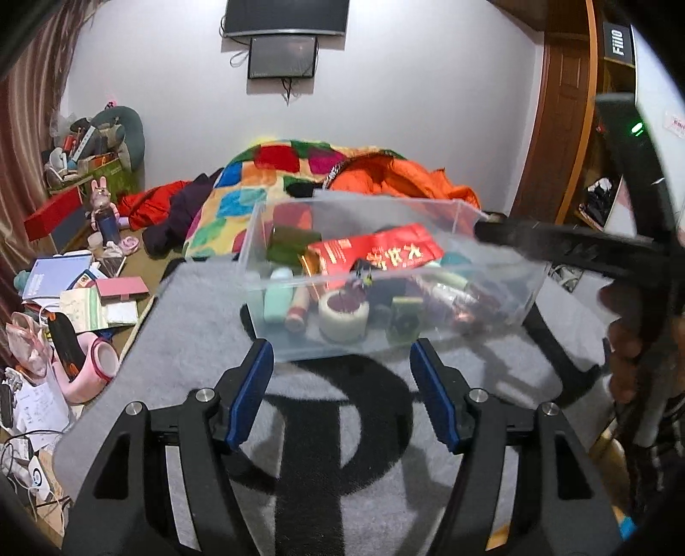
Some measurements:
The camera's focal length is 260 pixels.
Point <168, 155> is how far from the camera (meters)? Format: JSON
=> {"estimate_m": 1.34}
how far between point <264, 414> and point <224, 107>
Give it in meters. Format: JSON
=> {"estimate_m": 1.75}
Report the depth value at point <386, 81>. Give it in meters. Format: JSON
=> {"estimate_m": 1.37}
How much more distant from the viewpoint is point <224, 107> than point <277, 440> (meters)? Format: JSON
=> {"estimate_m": 1.15}
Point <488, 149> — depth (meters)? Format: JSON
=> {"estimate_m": 1.78}
